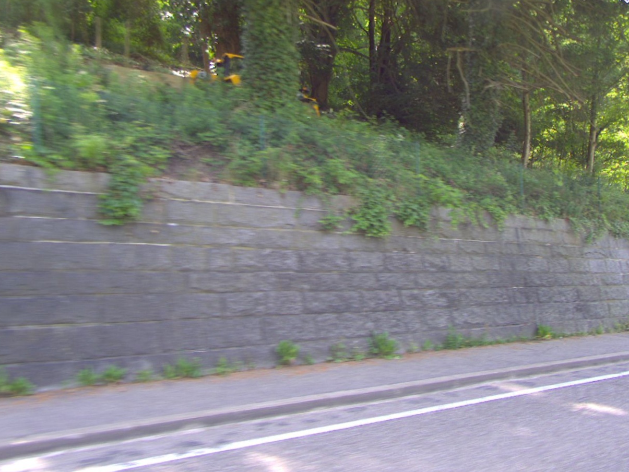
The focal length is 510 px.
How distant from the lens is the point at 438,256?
29.8 feet

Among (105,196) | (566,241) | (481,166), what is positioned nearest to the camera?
(105,196)

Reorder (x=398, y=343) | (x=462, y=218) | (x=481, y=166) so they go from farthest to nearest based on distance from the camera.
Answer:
(x=481, y=166) → (x=462, y=218) → (x=398, y=343)

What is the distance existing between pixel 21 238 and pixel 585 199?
503 inches

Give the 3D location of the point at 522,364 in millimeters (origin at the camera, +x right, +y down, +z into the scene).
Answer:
(2935, 1750, 7329)

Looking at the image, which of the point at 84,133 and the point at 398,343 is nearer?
the point at 84,133

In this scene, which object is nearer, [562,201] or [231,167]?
[231,167]

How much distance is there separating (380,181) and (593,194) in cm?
657

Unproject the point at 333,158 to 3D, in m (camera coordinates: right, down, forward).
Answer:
(0.30, -1.15, 8.09)

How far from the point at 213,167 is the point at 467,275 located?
4.89 m

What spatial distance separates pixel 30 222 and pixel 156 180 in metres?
1.54

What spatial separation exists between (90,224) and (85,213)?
0.44 feet

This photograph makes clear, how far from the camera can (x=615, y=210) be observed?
12.8 metres

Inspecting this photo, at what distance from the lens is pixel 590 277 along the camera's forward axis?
11.8m

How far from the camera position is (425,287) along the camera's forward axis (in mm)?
8707

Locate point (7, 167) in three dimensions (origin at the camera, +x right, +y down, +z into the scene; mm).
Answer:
(-3420, -732, 5624)

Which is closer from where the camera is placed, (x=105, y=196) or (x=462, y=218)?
(x=105, y=196)

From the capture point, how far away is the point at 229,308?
6782 mm

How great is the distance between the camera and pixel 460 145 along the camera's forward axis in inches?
535

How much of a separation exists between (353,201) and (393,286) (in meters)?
1.48

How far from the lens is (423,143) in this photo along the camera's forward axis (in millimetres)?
11574

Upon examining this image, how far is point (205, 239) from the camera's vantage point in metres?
6.75

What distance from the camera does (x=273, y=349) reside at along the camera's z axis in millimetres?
6872
